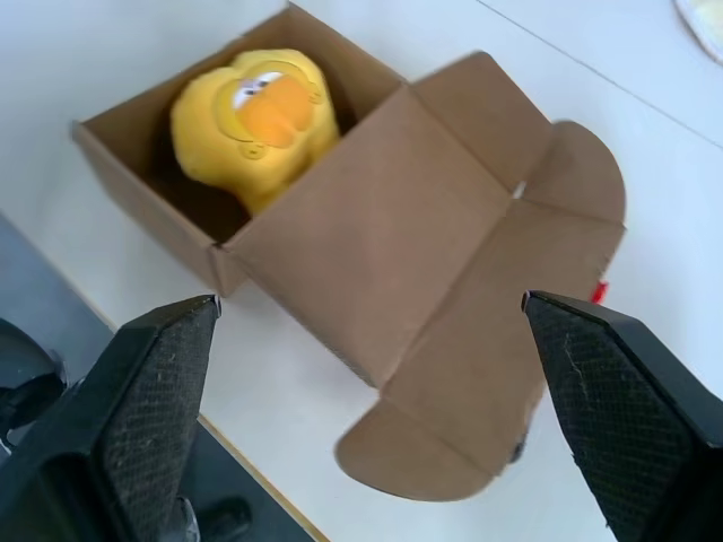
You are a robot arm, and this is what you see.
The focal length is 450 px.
- viewer distance to pixel (475,174): 0.264 meters
- pixel (519,180) depth from viewpoint: 0.269 meters
- camera distance difference pixel (220,151) vs pixel (171,438): 0.149 meters
- estimated 3D distance, pixel (423,356) to pixel (475,174): 0.116 meters
- pixel (412,204) z distance from camera: 0.238 meters
- distance between pixel (412,204) and pixel (171,438): 0.186 meters
- direct distance pixel (519,180)–pixel (220,151): 0.172 meters
